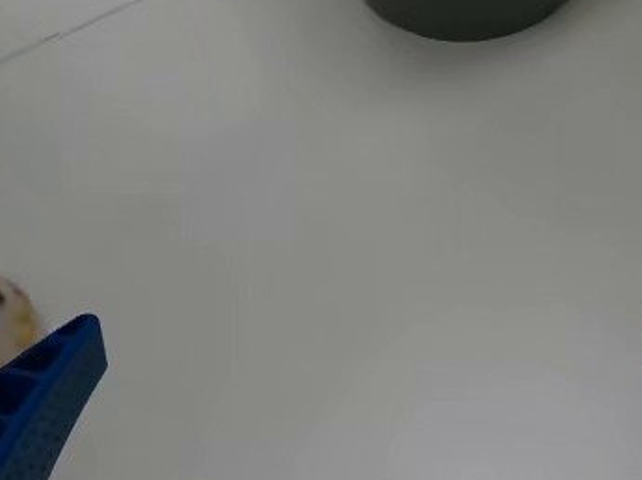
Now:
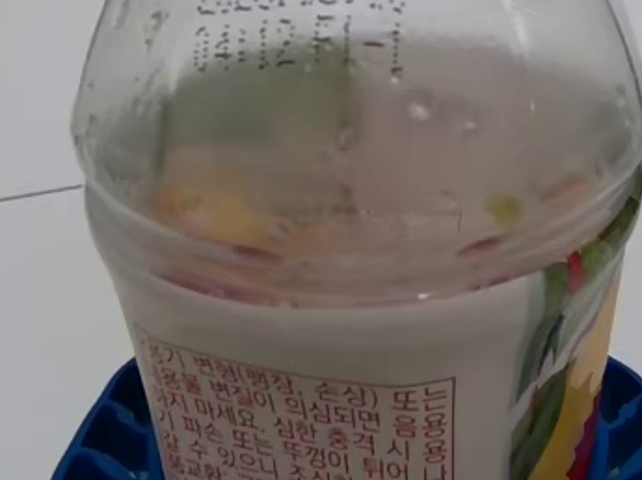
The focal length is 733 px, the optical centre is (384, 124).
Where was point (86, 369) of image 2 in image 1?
out of view
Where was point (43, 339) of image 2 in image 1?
out of view
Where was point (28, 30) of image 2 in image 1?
out of view
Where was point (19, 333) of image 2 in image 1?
out of view
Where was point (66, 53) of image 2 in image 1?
out of view
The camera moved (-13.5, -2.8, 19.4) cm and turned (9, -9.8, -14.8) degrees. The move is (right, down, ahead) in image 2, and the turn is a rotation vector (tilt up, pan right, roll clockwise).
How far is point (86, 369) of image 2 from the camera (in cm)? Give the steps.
Match in image 1: out of view, so can't triangulate
Estimated depth ≈ 26.5 cm
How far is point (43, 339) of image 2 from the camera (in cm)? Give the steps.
Match in image 1: out of view, so can't triangulate
Estimated depth ≈ 27.4 cm
